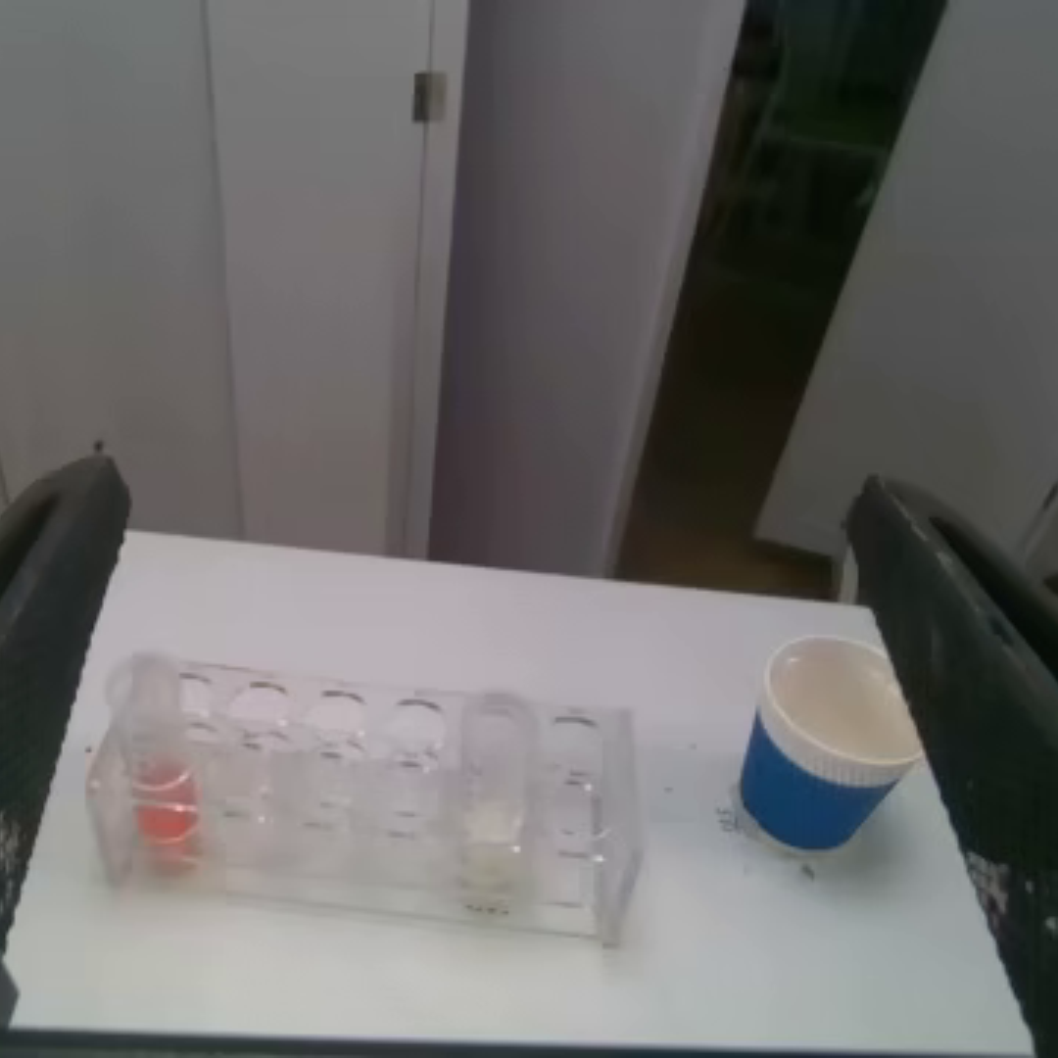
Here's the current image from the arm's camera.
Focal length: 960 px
- Along whichever side is longest, how long is the cup at (x=836, y=750)? No need to be exact. Don't use digits.
- ten centimetres
- Along the viewing direction, how far away is the cup at (x=836, y=750)? No need to be exact. Don't use digits.
- forty-one centimetres
